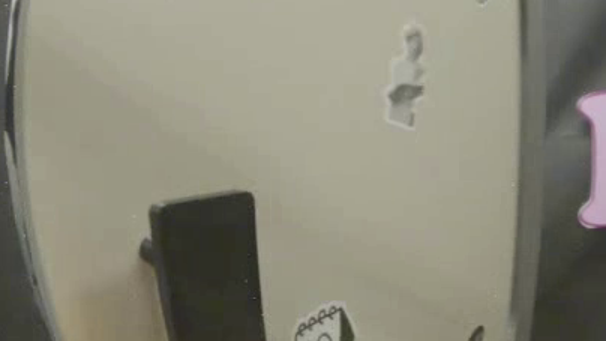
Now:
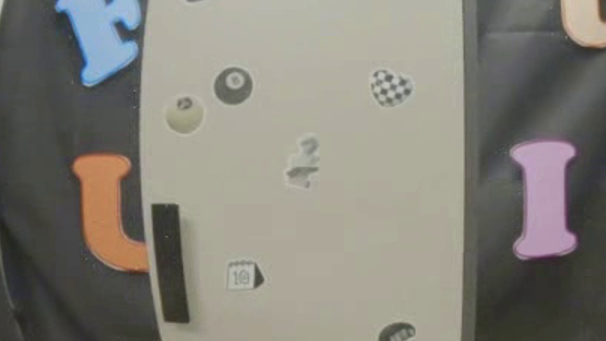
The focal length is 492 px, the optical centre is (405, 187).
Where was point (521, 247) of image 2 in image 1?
[587, 213]
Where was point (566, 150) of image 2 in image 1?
out of view
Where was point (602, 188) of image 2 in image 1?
out of view
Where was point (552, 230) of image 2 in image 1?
out of view
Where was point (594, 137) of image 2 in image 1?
out of view
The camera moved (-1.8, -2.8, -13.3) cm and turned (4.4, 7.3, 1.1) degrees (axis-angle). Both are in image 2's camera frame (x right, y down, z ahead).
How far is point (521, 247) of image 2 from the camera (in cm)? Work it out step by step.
Same point in image 1: (587, 213)
Lens distortion: too large to triangulate
Depth by eye ≈ 114.7 cm
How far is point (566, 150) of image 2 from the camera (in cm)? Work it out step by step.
Same point in image 1: out of view, so can't triangulate
Depth by eye ≈ 114.7 cm
